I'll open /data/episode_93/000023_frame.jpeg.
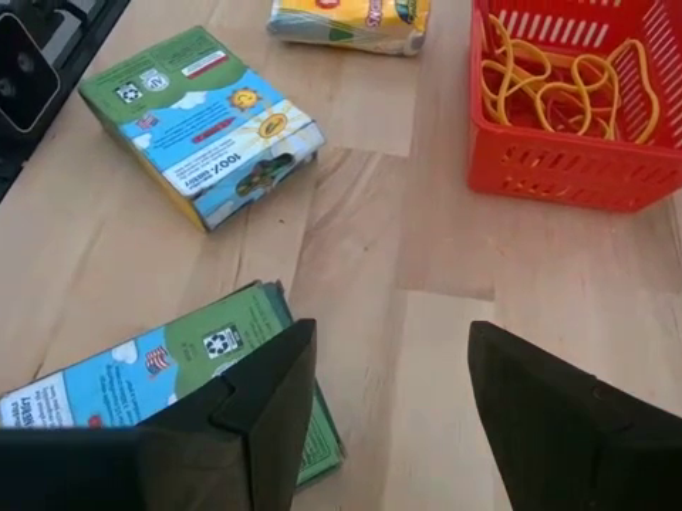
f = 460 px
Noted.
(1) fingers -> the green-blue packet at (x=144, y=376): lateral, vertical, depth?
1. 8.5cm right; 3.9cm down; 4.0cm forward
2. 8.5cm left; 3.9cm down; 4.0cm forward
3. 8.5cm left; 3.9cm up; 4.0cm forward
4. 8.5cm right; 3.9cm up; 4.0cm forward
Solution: 2
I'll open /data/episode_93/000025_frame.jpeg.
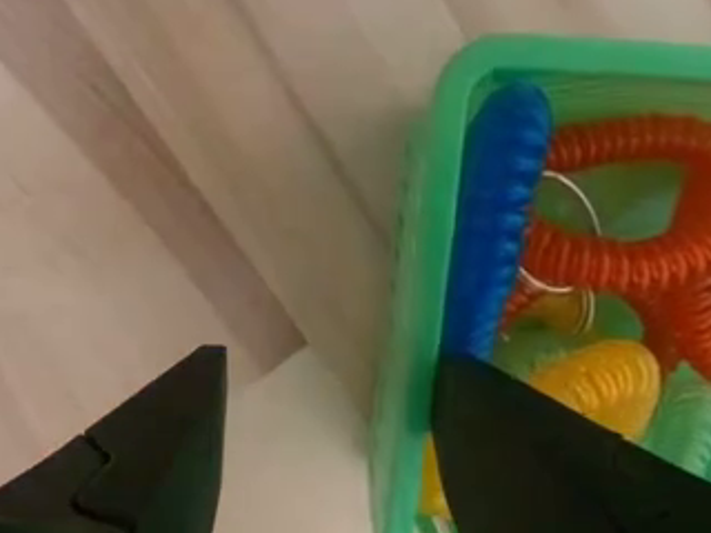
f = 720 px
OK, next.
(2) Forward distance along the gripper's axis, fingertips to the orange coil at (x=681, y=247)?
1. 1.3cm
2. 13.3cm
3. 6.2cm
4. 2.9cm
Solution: 4
